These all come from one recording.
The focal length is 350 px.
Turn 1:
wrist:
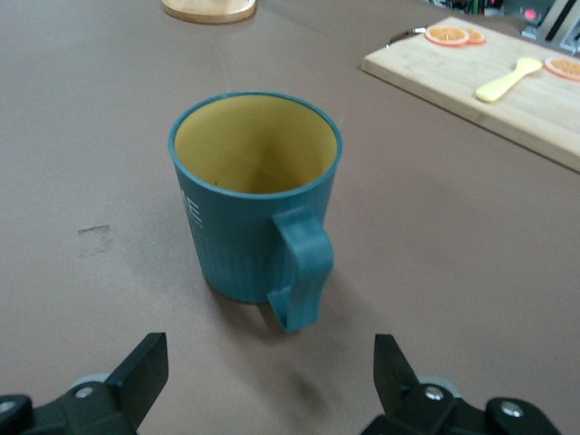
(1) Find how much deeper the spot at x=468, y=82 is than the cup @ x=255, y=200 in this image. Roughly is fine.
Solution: roughly 0.26m
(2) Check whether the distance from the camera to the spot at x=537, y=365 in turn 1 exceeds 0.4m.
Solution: no
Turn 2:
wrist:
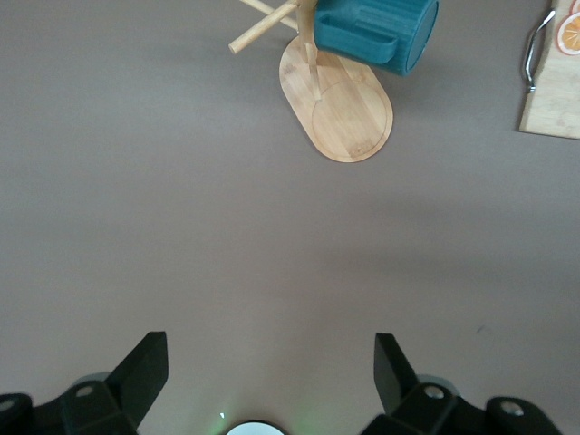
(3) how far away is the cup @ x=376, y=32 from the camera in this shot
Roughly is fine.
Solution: roughly 0.32m
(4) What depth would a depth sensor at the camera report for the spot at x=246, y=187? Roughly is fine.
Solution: roughly 0.60m
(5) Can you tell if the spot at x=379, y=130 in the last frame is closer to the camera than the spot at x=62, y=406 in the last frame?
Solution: no
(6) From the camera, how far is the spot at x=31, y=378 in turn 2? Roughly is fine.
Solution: roughly 0.70m
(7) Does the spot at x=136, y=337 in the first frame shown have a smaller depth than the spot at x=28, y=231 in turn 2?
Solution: yes
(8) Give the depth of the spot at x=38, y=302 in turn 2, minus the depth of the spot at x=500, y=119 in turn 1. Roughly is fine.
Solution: 0.31m
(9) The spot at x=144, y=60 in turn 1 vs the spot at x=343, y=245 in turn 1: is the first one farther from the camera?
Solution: yes
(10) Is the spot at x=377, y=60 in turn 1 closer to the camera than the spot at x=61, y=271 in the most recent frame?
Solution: yes
